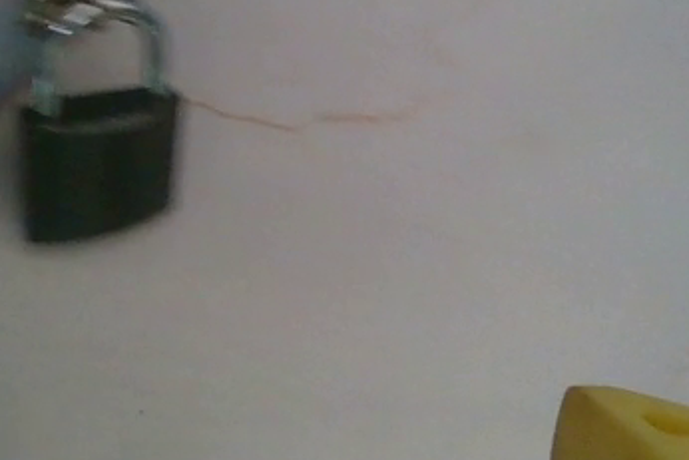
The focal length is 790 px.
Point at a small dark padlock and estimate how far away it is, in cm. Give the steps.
Location: (98, 150)
Edge pixels: (20, 119), (178, 119)
Apparent size = 178 - 20 = 158 px
True size: about 3.1 cm
Distance = focal length * true size / apparent size = 790 * 3.1 / 158 = 15.5 cm
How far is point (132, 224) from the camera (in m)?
0.164
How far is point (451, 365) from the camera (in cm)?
18.7
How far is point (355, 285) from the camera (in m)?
0.186
